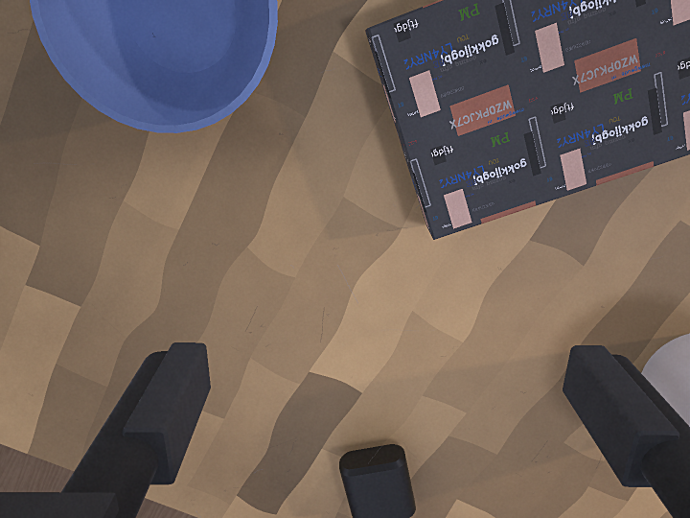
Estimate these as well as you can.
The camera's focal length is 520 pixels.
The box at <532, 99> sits 21.2 cm from the camera.
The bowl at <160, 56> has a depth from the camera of 22.2 cm.
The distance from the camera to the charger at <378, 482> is 29.1 cm.
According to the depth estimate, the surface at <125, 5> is 21.5 cm from the camera.
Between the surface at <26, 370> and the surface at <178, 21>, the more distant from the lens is the surface at <26, 370>.
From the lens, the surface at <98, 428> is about 30.0 cm away.
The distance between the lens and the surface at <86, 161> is 24.3 cm.
